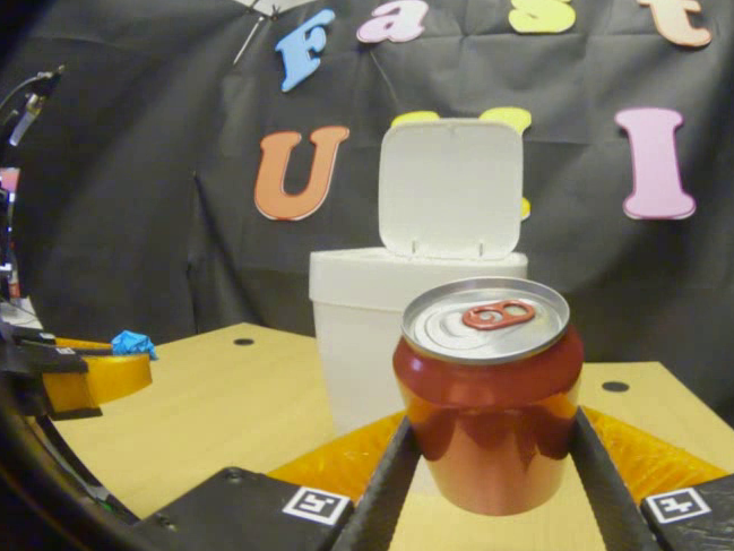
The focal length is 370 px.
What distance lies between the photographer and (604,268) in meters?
0.64

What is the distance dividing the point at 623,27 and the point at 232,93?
4.187ft

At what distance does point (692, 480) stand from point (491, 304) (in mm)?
91

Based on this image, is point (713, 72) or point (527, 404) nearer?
point (527, 404)

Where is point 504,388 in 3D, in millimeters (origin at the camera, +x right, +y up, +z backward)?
(35, -35, -88)

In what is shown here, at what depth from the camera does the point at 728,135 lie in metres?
0.44

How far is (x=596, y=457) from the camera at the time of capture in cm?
8.2

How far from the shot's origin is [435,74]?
81.7 centimetres

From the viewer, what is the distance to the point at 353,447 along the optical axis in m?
0.12

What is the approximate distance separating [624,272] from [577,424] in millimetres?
699

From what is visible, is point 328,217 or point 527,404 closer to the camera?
point 527,404

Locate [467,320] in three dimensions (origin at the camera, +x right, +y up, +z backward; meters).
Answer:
(0.030, -0.016, -0.104)

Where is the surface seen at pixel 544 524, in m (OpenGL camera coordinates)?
(0.145, -0.300, -0.255)

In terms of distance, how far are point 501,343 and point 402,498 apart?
0.234 ft

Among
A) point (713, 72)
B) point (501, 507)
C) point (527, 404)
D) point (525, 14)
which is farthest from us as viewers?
point (525, 14)

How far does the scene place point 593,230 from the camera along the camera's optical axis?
2.127ft

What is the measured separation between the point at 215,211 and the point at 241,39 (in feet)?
2.48

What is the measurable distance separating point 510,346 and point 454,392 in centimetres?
2.2

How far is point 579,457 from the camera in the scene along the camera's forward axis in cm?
9.8

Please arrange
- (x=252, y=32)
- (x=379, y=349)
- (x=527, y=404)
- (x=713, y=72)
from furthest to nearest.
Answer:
1. (x=252, y=32)
2. (x=713, y=72)
3. (x=379, y=349)
4. (x=527, y=404)

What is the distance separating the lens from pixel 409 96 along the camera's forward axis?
0.85 metres

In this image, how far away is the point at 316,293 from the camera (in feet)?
1.10

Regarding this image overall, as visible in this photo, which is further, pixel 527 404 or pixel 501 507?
pixel 501 507
